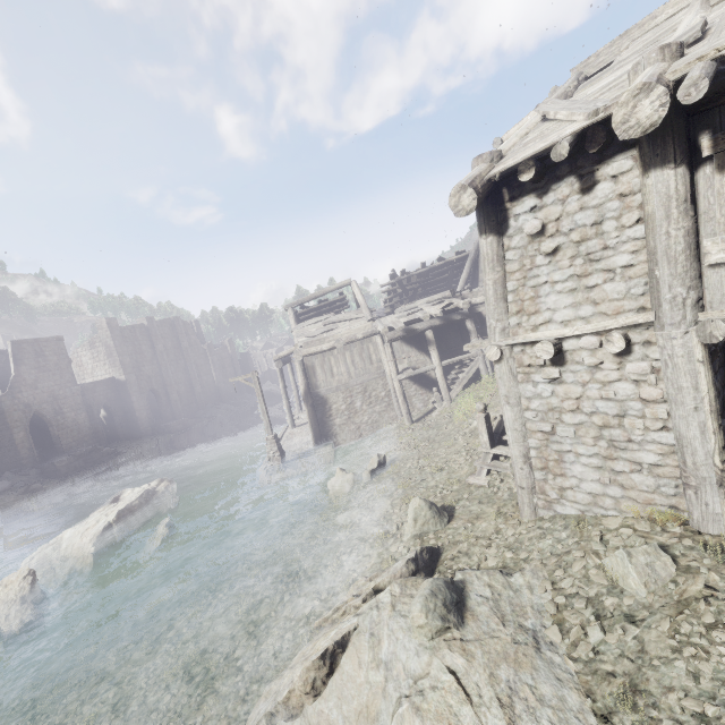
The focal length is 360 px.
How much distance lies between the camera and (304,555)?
10.4 metres

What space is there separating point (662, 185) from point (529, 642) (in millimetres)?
6202

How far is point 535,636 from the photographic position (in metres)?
4.85

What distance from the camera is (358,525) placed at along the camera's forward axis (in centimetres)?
1077

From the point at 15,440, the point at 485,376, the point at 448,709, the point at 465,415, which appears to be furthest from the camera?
the point at 15,440

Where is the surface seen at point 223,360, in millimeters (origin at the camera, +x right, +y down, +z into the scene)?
(-20720, -254, 54125)

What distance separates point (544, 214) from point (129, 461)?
113 ft

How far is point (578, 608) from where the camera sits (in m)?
4.95

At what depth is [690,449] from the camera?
4.99 m

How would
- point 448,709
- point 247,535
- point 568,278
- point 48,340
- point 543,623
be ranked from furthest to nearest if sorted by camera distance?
point 48,340 → point 247,535 → point 568,278 → point 543,623 → point 448,709

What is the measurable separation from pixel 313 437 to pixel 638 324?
1799cm

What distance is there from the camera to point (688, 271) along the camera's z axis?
4723 millimetres

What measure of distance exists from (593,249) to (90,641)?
14.9m

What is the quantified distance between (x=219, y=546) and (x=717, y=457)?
46.2ft

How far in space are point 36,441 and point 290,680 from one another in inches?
1578

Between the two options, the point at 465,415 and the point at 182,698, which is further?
the point at 465,415

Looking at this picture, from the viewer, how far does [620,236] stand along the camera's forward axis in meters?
5.27

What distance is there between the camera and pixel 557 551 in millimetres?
6039

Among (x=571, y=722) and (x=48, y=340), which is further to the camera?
(x=48, y=340)

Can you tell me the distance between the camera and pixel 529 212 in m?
6.20

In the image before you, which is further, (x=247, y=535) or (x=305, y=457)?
(x=305, y=457)

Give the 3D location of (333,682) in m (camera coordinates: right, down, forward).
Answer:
(-0.41, 4.59, 5.20)

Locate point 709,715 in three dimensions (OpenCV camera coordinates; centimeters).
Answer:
(315, 320, 329)
